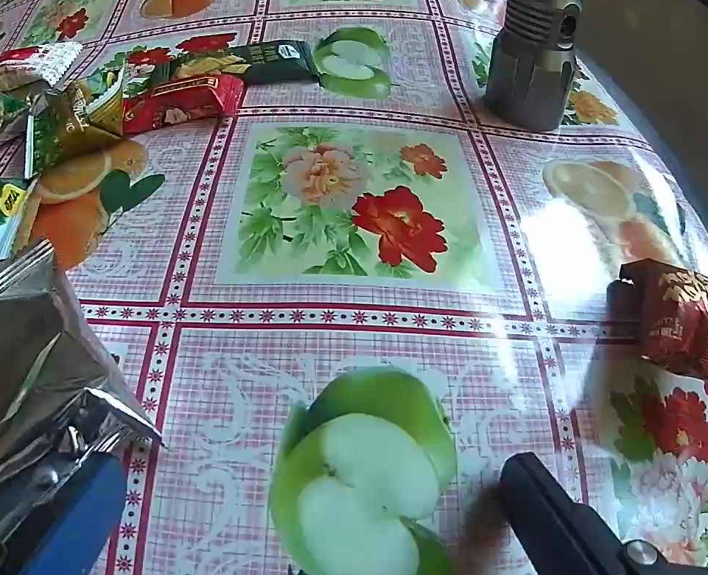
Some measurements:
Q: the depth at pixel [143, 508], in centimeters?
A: 9.8 centimeters
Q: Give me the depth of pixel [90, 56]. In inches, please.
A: 10.2 inches
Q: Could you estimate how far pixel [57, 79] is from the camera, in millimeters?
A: 183 millimeters
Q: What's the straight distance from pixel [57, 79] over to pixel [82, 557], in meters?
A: 0.225 meters
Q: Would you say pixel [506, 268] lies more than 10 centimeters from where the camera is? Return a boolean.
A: true
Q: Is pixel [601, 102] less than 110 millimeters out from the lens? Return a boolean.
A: false
